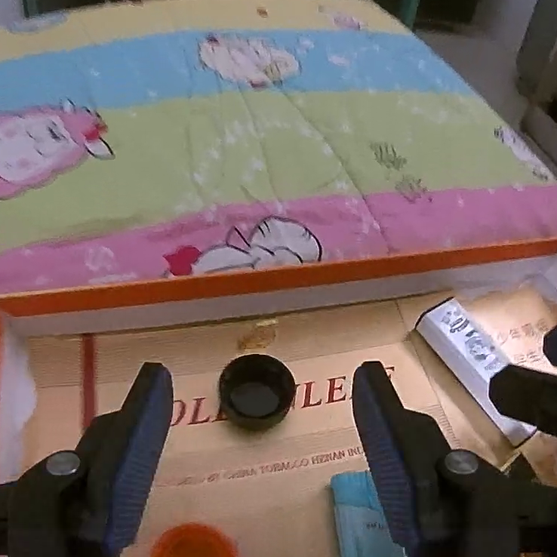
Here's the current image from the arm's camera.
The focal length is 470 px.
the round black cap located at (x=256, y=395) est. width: 30 millimeters
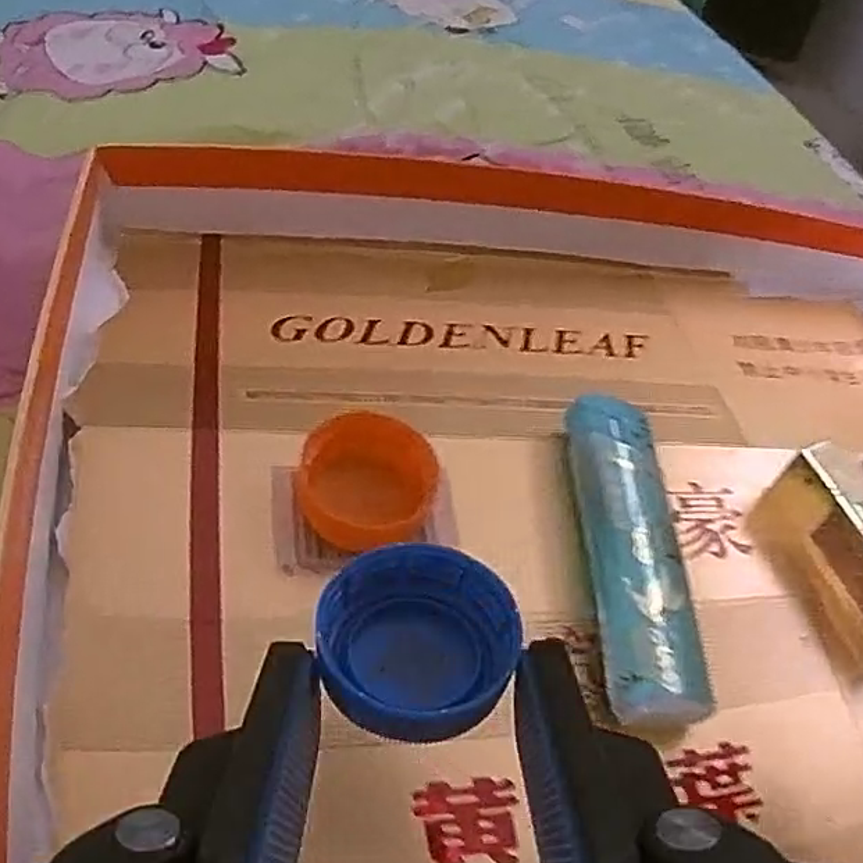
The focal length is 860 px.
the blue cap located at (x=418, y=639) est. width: 31 millimeters
